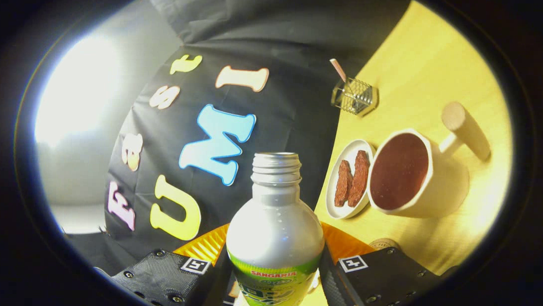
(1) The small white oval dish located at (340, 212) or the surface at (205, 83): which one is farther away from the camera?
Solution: The surface at (205, 83)
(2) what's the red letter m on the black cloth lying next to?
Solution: the m is blue, not red; it's next to the u and the i
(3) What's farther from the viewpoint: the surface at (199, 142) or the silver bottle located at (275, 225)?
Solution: The surface at (199, 142)
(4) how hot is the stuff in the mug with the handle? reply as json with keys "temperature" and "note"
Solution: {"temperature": null, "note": "can't tell the temperature from a photo"}
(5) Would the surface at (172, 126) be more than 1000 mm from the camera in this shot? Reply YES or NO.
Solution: NO
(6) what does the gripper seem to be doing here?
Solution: grabbing or holding a bottle
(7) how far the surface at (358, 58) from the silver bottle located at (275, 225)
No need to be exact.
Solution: ~905 mm
